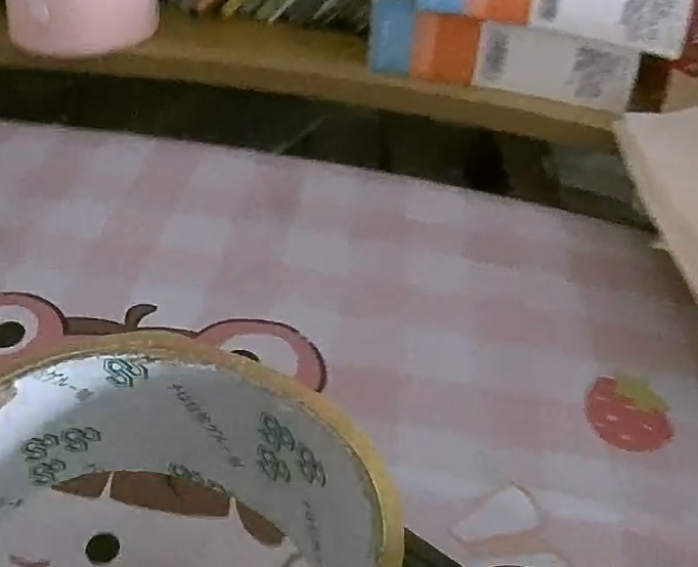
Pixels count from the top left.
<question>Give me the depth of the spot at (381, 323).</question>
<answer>11.6 inches</answer>
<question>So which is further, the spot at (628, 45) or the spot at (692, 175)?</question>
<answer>the spot at (628, 45)</answer>
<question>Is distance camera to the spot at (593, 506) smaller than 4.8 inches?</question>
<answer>no</answer>
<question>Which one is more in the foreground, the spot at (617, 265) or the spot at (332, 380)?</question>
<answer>the spot at (332, 380)</answer>
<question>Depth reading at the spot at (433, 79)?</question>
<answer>15.7 inches</answer>
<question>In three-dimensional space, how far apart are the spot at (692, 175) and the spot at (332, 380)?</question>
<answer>7.4 inches</answer>
